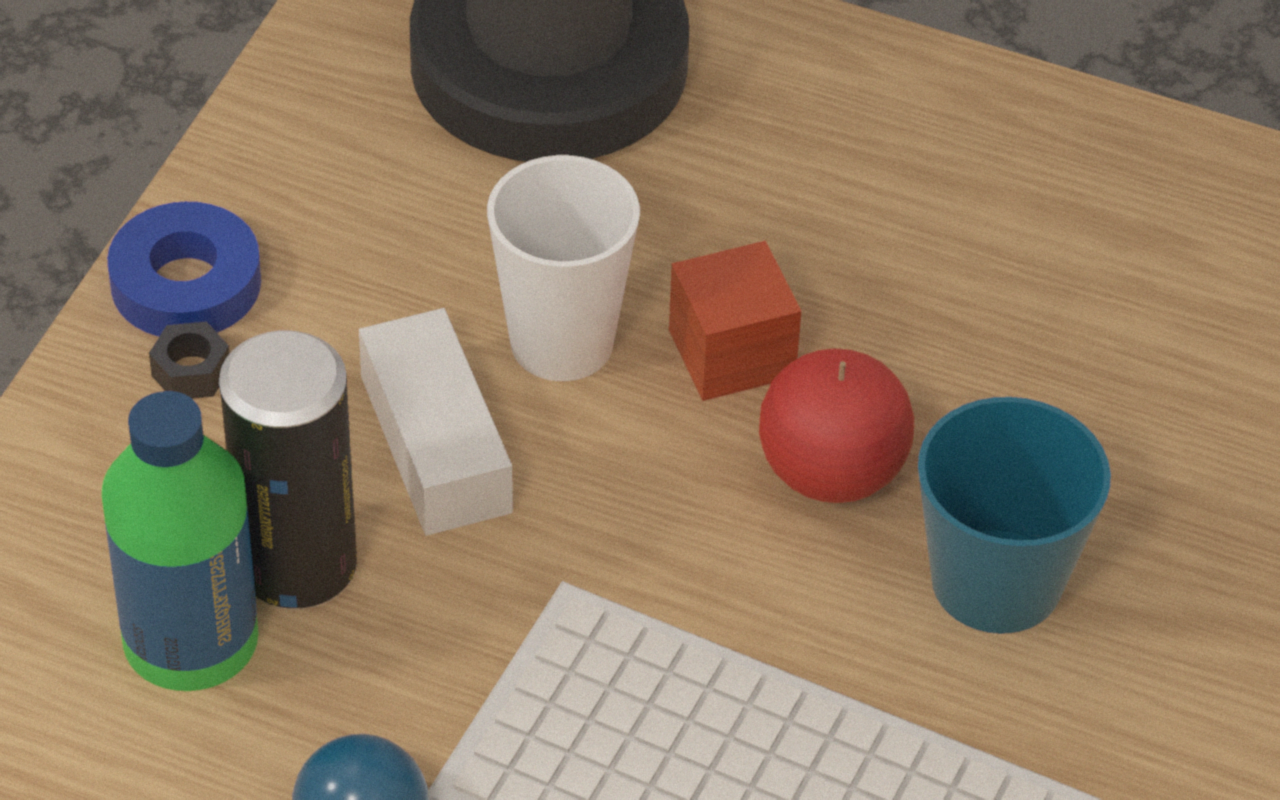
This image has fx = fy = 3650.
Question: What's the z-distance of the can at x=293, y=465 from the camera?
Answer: 1.53 m

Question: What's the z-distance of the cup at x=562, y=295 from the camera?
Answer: 1.65 m

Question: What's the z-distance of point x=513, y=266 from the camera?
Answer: 1.64 m

